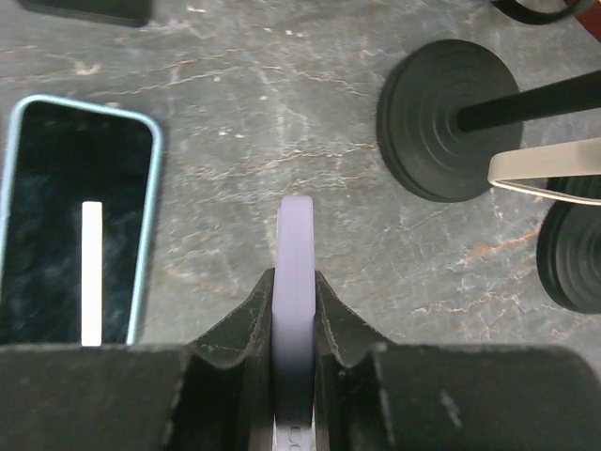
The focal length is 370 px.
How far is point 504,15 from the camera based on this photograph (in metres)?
0.268

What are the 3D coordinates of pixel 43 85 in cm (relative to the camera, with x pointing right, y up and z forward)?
(-14.3, 7.9, 20.3)

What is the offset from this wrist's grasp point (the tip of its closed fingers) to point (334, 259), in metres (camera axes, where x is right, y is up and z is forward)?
(0.027, -0.002, 0.105)

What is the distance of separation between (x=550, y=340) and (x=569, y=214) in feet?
0.358

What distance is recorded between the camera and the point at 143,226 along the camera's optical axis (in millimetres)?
211

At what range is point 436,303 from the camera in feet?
0.911

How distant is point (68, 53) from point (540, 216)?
0.348 meters

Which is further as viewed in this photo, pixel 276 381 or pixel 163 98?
pixel 163 98

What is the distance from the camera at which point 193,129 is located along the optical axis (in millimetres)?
224

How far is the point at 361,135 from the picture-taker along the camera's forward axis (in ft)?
0.821

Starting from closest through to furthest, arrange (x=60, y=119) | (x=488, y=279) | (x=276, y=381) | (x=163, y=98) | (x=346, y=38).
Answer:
(x=276, y=381) → (x=60, y=119) → (x=163, y=98) → (x=346, y=38) → (x=488, y=279)

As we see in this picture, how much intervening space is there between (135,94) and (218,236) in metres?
0.097

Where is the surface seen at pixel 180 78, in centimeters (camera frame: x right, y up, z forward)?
(-7.1, 8.9, 22.0)

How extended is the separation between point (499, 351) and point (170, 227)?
21.5 cm

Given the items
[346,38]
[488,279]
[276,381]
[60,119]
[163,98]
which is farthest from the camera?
[488,279]

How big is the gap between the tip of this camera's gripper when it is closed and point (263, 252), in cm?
9.5

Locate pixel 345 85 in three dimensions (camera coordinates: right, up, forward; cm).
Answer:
(3.1, 9.4, 24.4)

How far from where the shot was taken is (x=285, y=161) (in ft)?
0.786

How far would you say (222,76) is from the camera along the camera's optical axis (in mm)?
225

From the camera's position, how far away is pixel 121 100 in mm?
213

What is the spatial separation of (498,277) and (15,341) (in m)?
0.329

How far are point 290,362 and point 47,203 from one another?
176mm

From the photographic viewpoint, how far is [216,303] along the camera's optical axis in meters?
0.238

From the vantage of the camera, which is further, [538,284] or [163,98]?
[538,284]

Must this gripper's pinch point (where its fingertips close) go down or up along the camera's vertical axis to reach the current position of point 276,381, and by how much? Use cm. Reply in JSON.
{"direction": "down", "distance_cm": 2.1}

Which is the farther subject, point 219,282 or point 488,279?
point 488,279

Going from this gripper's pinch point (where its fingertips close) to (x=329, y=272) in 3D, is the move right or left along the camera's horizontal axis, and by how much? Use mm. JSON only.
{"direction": "right", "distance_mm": 23}
